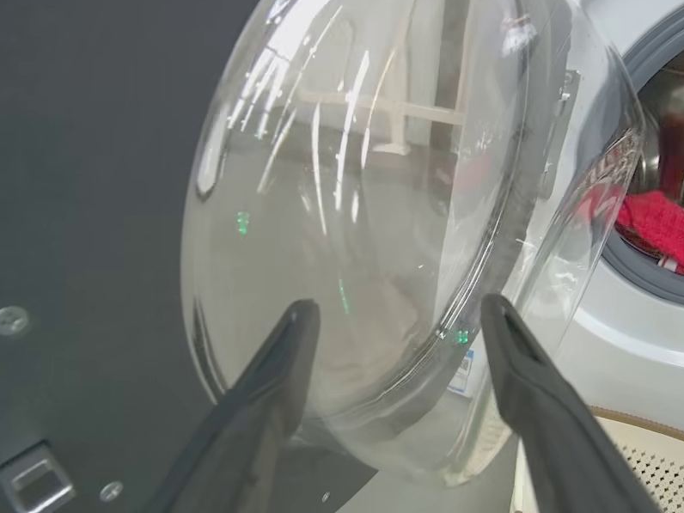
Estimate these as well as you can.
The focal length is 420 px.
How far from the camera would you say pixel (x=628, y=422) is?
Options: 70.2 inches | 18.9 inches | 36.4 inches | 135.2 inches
18.9 inches

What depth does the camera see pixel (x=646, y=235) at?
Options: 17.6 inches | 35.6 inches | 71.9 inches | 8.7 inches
17.6 inches

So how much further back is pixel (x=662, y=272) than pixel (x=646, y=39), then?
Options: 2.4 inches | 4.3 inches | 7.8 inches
4.3 inches

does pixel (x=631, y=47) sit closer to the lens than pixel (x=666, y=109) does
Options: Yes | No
Yes

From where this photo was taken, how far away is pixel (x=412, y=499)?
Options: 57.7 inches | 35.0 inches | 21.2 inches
21.2 inches

